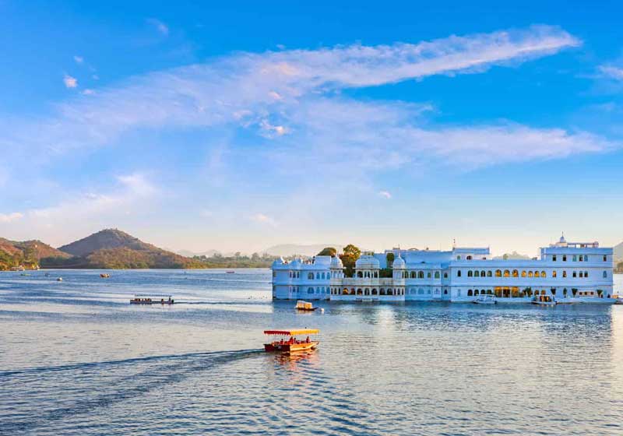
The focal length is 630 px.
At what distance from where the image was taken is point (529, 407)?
39219mm

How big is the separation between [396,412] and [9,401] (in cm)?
2383

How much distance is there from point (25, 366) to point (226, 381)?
17.2 m

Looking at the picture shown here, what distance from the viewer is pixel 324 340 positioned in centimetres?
6631

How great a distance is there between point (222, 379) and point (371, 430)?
610 inches

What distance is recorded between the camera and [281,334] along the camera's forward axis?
2594 inches

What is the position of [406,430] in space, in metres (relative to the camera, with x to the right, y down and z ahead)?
(5.22, 11.61, 34.28)

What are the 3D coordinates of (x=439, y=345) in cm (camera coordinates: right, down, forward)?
(1280, 1272, 6259)

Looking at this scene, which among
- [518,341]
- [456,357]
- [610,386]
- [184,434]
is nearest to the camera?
[184,434]

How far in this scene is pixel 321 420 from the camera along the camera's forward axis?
118ft

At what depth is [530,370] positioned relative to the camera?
50.4 metres

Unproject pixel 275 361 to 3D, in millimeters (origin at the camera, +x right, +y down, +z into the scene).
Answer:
(-3126, 12402, 54062)

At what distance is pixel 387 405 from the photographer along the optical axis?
39250 millimetres

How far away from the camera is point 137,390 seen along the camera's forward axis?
41750 mm

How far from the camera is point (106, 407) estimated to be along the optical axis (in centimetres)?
3762

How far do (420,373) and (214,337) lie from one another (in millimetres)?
27427

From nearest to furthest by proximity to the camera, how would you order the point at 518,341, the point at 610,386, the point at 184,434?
1. the point at 184,434
2. the point at 610,386
3. the point at 518,341

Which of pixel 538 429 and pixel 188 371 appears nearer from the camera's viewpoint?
pixel 538 429

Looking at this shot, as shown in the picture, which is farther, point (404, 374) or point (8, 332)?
point (8, 332)

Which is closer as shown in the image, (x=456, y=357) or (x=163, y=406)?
(x=163, y=406)

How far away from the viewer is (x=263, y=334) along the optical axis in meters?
71.0

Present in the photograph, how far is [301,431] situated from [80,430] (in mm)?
11760

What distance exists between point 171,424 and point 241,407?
514 cm
